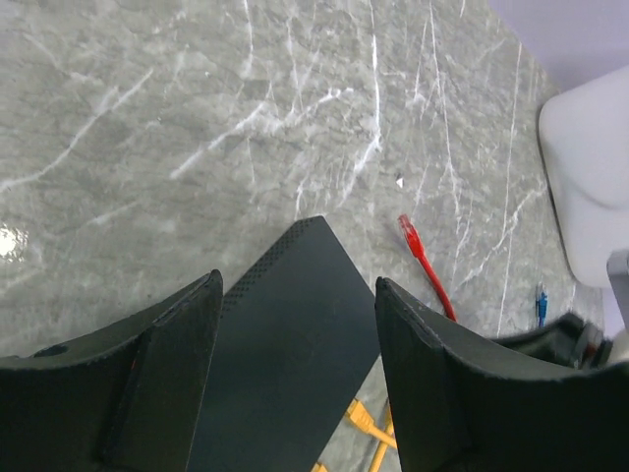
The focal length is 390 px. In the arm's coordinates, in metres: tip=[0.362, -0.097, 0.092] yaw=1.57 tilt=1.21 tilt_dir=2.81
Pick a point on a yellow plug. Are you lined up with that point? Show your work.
Yellow plug: at (357, 413)
Going straight down, the gripper lands at: (207, 292)
Offset right in the picture ≈ 0.100 m
Offset up in the picture ≈ -0.072 m
Picture right, in the arm's axes = (cos(yaw), sin(yaw)) = (cos(1.57), sin(1.57)) = (0.001, 1.000)
Picture up, in the arm's axes = (-sin(yaw), cos(yaw)) = (-1.000, 0.001)
Move = offset right × picture right + offset up × picture up = 0.100 × (0.001, 1.000) + (-0.072) × (-1.000, 0.001) = (0.072, 0.100) m
Target = tip + move = (0.362, -0.097) + (0.072, 0.100) = (0.434, 0.003) m
Distance to move = √(0.072² + 0.100²) = 0.123 m
Lined up (within 0.02 m)? 0.123 ≥ 0.02, so no
